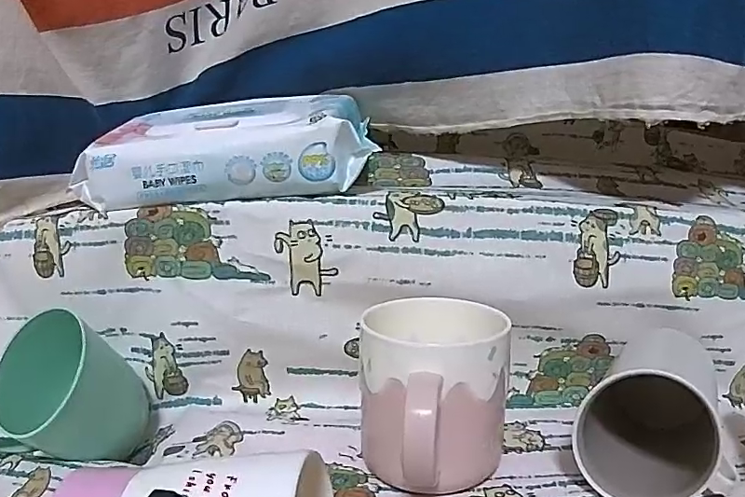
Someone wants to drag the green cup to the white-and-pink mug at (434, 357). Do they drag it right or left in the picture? right
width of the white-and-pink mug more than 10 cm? no
